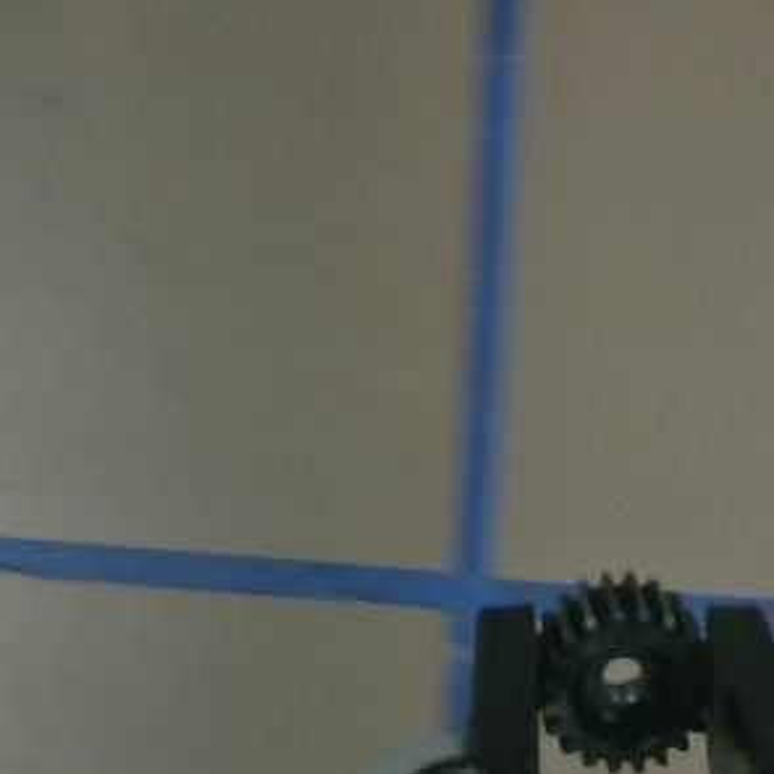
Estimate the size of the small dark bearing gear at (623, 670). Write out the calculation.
True size ≈ 2.1 cm
Opposite edges: (623, 581), (623, 764)
Apparent size = 764 - 581 = 183 px
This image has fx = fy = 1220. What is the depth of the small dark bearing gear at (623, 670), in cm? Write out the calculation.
Distance = focal length * true size / apparent size = 1220 * 2.1 / 183 = 14.0 cm
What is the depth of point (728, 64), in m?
0.306
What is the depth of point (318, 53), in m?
0.301
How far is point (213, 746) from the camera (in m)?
0.312
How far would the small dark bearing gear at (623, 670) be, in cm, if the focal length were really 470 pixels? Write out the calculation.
Distance = focal length * true size / apparent size = 470 * 2.1 / 183 = 5.4 cm
